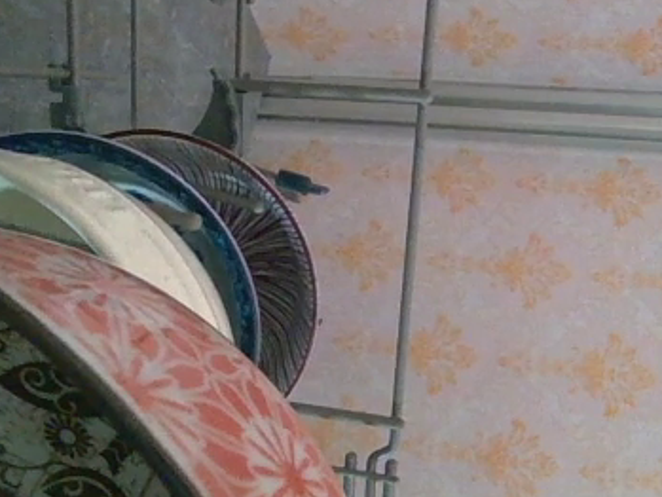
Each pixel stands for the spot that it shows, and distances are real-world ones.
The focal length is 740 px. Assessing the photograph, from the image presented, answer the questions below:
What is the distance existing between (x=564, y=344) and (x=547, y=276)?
0.053 meters

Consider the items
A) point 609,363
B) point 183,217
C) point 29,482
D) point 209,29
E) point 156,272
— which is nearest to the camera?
point 29,482

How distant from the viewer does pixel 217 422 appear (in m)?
0.068

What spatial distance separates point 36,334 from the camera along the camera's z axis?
0.062 m

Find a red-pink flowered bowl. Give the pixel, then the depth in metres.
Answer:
(220, 408), 0.070 metres

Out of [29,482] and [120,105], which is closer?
[29,482]

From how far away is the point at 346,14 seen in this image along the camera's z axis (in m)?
0.547

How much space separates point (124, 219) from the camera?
16.4cm

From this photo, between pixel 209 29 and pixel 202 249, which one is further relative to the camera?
pixel 209 29

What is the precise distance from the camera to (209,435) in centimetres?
6.5

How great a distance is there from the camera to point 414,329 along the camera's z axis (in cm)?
55.1

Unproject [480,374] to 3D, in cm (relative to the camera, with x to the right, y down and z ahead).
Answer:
(10.8, 9.1, 52.9)

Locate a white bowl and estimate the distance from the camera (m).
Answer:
(69,207), 0.154 m

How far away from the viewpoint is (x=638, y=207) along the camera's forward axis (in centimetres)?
55.3

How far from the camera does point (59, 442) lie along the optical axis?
11.8cm

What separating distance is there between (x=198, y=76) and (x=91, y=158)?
276mm

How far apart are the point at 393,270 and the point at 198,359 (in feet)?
1.646

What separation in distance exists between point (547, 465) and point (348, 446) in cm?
13.9

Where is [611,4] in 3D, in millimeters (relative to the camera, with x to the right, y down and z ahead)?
(185, -161, 489)
